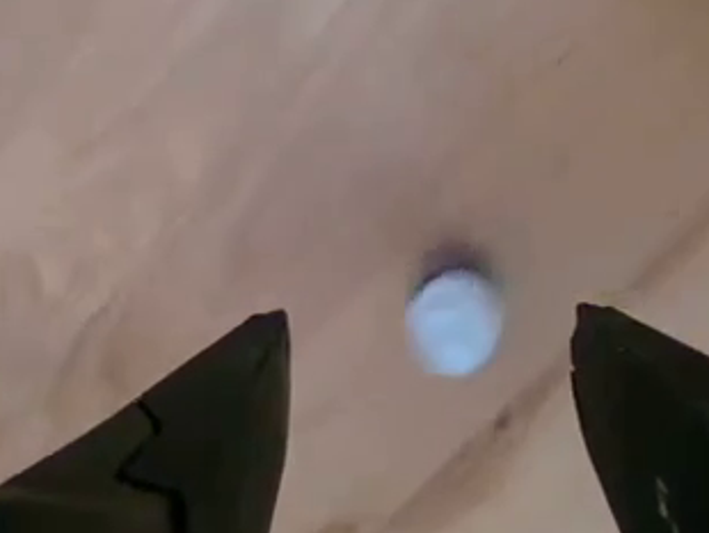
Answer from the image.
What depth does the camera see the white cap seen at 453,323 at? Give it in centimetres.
14.8
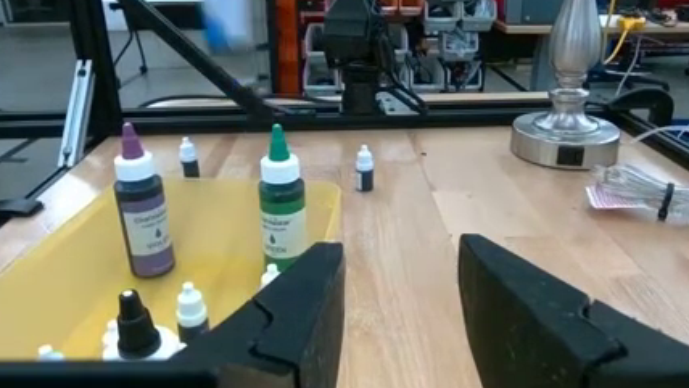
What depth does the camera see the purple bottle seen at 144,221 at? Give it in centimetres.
38.3
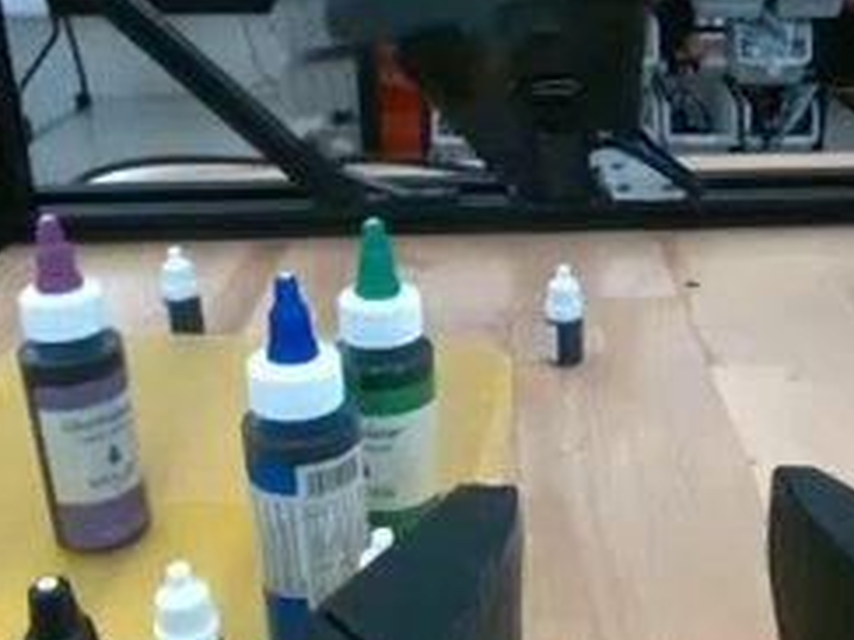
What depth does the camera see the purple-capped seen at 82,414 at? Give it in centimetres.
38.0
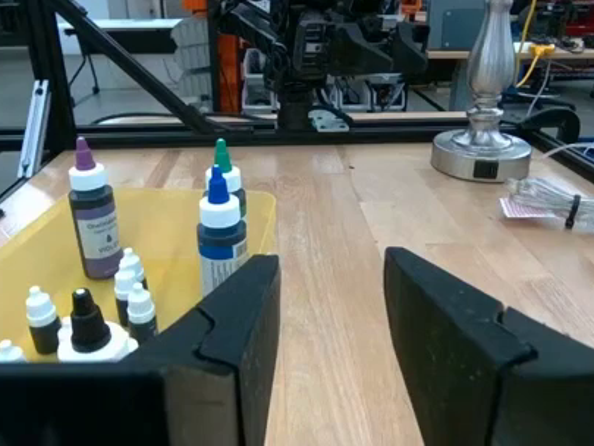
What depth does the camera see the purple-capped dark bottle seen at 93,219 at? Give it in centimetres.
37.8
